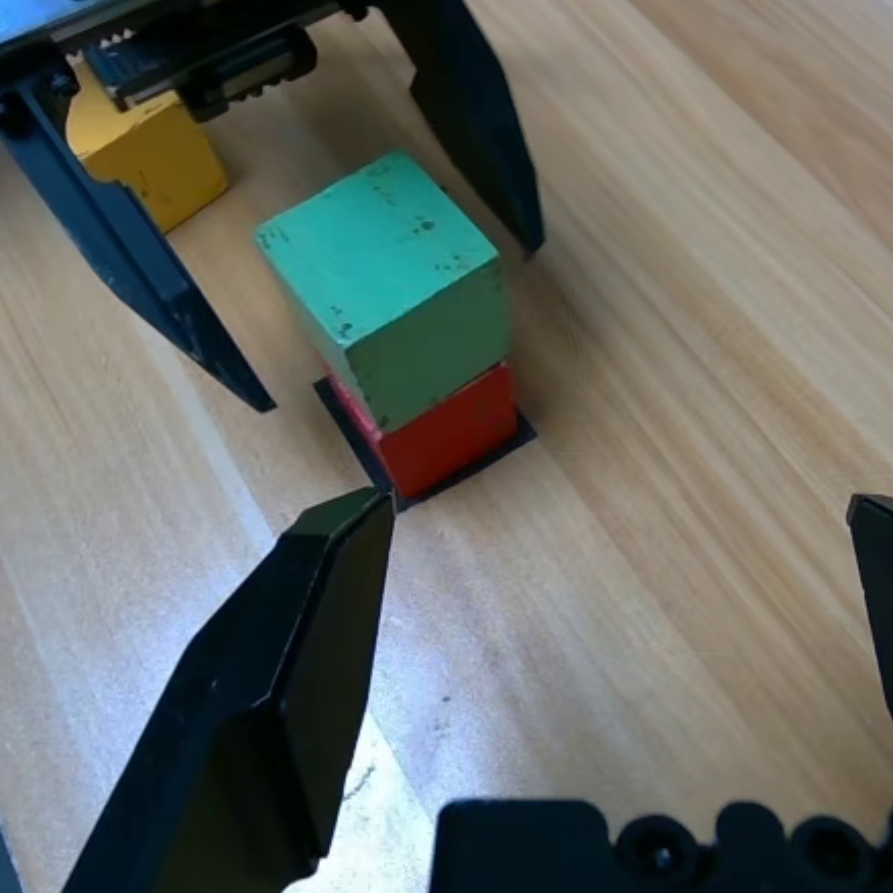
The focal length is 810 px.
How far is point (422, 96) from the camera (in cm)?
20.0
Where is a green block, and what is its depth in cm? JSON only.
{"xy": [391, 275], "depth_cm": 17.1}
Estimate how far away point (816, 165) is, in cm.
28.6
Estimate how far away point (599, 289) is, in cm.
26.5
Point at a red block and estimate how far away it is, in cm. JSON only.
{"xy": [472, 420], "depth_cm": 21.8}
